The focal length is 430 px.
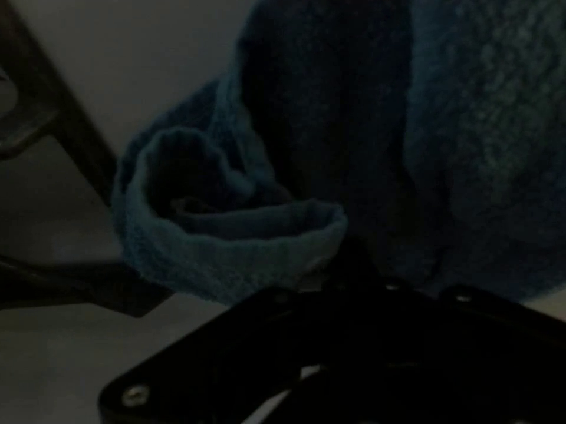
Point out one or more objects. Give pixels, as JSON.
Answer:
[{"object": "blue cloth", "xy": [453, 153]}]

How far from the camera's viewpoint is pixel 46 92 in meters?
0.151

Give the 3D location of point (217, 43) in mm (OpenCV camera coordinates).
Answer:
(-21, -54, 138)

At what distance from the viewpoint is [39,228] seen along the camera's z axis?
22.5 cm

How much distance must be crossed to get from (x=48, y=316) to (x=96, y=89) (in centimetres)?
19.7

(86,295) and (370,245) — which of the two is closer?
(370,245)

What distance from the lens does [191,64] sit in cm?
14.4

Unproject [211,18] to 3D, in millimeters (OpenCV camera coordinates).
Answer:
(-22, -59, 132)

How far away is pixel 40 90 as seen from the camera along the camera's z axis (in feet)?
0.494

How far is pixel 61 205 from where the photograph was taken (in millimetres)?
210

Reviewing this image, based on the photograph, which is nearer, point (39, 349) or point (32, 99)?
point (32, 99)

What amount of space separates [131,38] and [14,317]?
9.58 inches

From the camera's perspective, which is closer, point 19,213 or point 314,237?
point 314,237

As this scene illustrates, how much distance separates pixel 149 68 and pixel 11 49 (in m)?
0.045

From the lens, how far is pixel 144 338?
0.970 ft

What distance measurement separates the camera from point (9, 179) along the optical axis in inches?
7.81

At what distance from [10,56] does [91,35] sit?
1.15 inches

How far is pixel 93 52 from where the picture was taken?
0.144m
